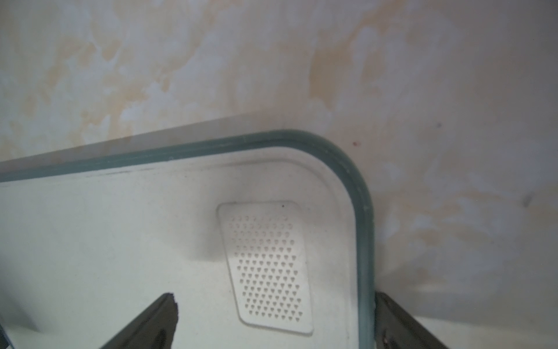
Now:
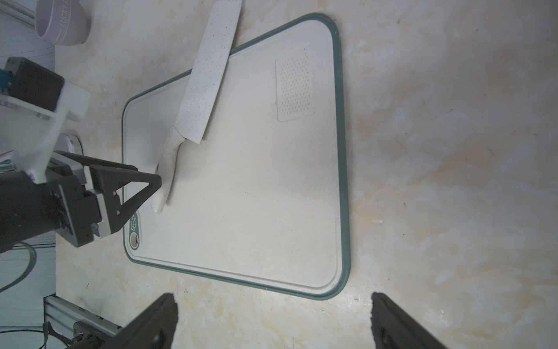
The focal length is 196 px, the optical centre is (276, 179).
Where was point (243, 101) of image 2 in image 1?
[164, 264]
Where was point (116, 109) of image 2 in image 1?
out of view
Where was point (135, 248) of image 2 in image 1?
out of view
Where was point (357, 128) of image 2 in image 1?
out of view
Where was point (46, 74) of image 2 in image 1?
moved
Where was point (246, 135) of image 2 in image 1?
[185, 320]
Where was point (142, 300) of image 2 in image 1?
out of view
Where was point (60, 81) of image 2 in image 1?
moved
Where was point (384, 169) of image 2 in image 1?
out of view
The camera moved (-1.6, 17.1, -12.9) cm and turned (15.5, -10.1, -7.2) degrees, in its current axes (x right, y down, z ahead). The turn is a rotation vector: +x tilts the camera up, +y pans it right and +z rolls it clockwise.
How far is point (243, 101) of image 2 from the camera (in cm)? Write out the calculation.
In image 1: (164, 264)
Lens distortion: small, but non-square pixels can throw off triangulation
Depth ≈ 25.0 cm
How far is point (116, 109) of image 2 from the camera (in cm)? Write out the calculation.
In image 1: out of view, so can't triangulate
Depth ≈ 40.2 cm
